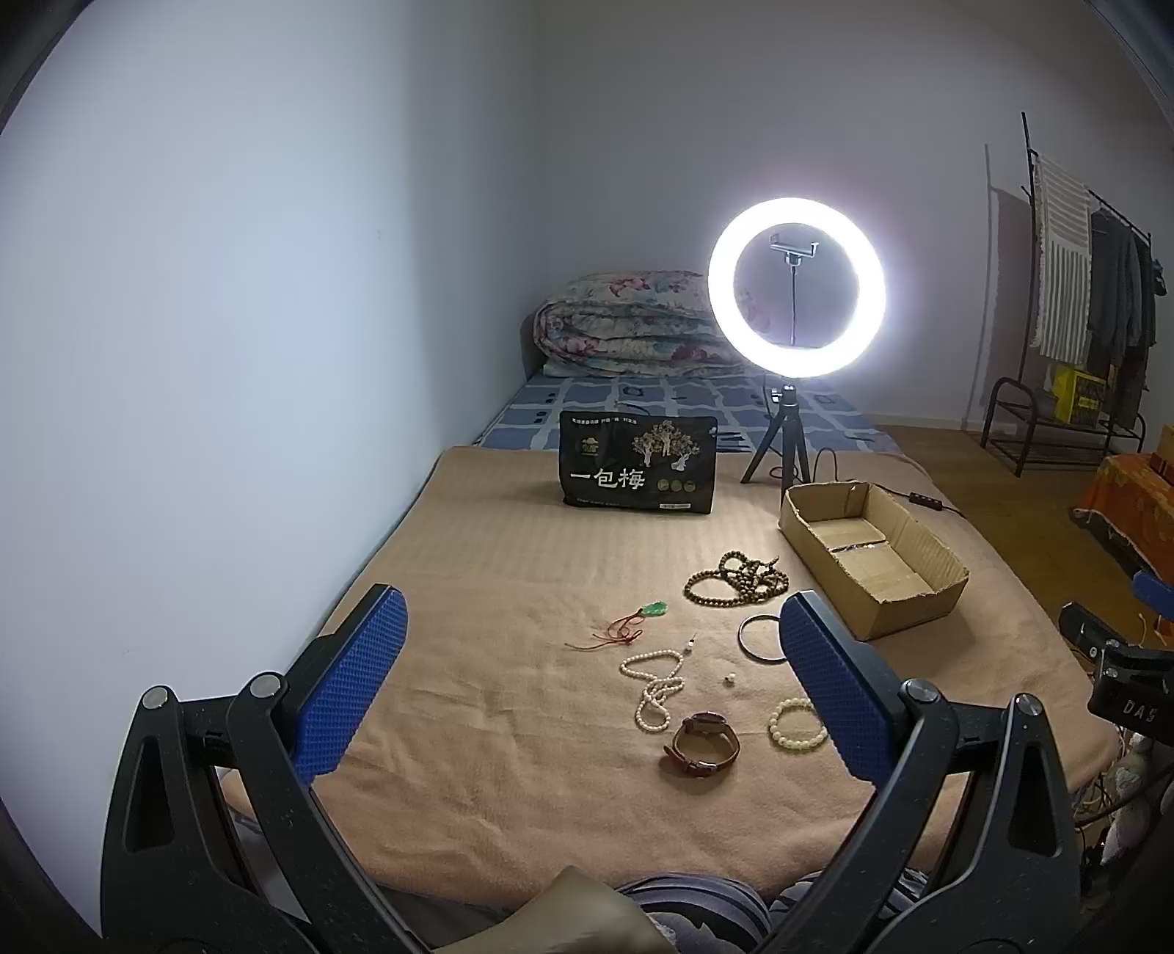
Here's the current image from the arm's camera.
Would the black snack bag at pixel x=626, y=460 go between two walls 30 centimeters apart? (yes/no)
Yes
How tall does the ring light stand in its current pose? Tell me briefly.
It's 46.0 centimeters tall.
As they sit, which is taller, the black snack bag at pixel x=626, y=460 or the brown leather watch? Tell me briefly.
It's the black snack bag.
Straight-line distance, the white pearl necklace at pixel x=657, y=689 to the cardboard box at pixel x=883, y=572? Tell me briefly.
Roughly 35.5 centimeters in a straight line.
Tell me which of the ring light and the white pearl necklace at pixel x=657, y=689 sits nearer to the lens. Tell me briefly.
the white pearl necklace
